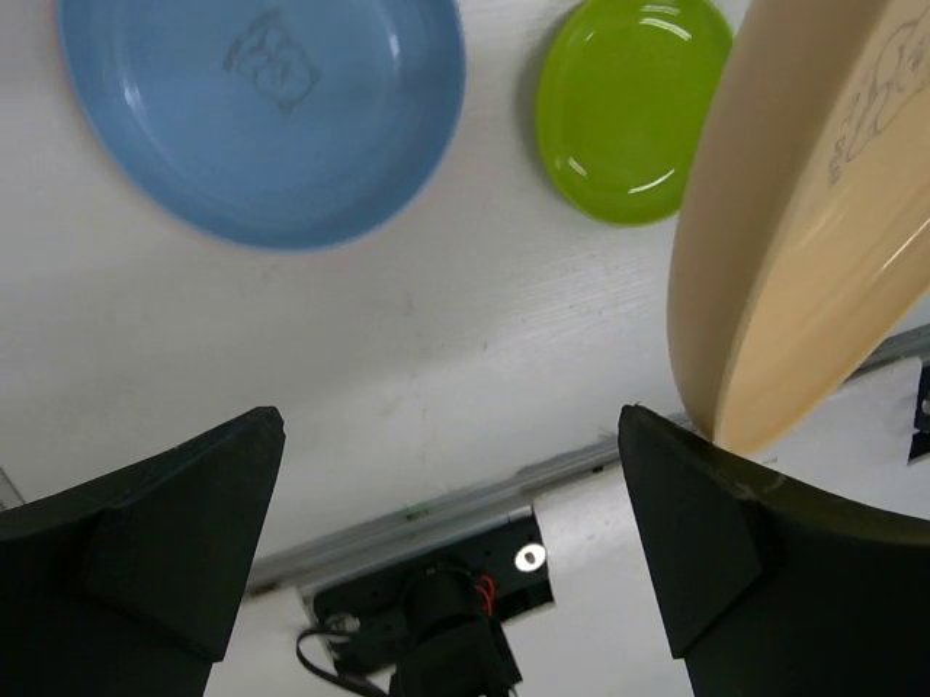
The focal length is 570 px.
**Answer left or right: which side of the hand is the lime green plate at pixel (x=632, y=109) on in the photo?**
right

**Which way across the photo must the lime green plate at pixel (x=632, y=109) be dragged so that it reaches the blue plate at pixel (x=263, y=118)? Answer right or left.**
left

